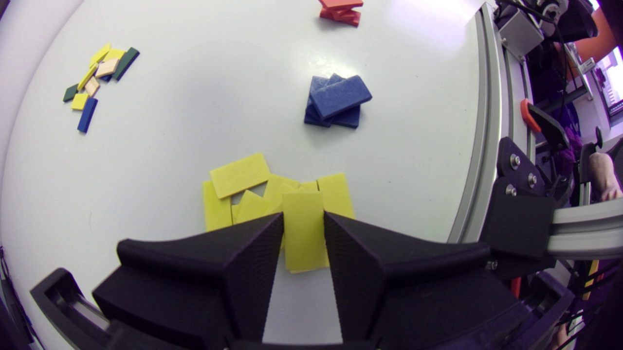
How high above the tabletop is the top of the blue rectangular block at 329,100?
2.2 cm
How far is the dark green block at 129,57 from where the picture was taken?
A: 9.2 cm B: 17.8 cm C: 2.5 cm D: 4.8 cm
B
